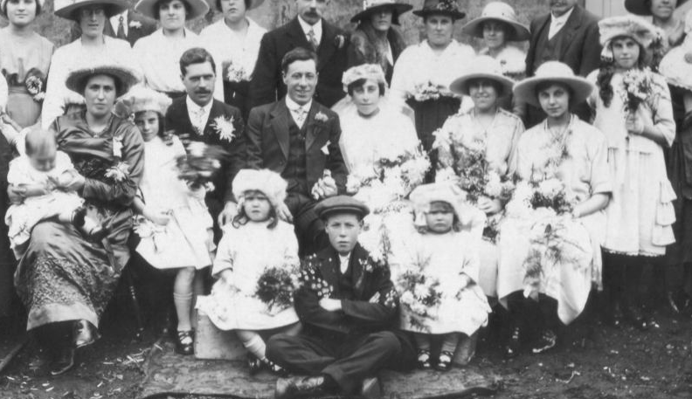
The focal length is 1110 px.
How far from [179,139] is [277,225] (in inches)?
30.6

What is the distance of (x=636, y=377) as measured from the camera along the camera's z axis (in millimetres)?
5668

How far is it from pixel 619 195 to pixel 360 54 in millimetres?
1657

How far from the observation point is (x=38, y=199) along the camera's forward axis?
5.65m

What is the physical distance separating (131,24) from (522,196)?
244 cm

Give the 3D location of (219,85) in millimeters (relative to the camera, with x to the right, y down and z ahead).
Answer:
(-710, -639, 6237)

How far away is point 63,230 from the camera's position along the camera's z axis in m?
5.55

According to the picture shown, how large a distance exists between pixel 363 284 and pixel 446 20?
1.76m

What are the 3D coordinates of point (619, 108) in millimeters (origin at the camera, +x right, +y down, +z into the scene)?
(1476, -490, 5998)

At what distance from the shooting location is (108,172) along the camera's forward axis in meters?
5.75

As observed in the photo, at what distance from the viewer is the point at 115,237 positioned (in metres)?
5.71

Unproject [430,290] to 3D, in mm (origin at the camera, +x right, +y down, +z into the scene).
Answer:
(420, 452, 5544)

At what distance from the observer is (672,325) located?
5.92 meters

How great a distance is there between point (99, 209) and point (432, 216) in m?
1.71

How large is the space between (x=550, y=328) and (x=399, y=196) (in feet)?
3.40

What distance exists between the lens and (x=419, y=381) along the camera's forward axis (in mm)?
5474

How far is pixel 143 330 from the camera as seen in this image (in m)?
5.81

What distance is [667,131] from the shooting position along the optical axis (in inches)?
237
